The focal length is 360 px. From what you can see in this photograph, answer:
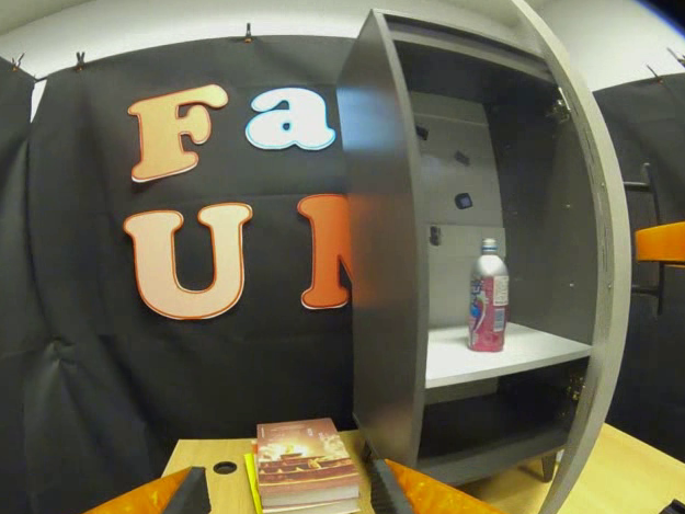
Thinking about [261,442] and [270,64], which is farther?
[270,64]

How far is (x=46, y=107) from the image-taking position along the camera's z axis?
0.70 meters

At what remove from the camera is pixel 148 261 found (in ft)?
2.66

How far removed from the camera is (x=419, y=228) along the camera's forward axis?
1.399 ft

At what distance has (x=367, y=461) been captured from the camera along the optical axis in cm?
67.0

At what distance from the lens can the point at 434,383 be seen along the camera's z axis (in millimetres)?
429

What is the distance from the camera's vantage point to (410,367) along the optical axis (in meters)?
0.44

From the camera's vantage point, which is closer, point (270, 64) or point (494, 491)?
point (494, 491)

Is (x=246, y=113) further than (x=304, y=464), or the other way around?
(x=246, y=113)

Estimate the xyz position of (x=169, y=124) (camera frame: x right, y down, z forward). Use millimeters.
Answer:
(-467, -454, 853)

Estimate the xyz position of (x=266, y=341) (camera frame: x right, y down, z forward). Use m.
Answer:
(-0.195, 0.248, 0.869)

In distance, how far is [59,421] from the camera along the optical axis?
1.904 feet

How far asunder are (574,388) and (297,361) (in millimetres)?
682

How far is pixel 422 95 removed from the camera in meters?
0.79

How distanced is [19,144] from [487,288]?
120.7 centimetres

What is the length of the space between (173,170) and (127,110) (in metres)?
0.30

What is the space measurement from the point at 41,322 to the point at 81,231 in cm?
30.3
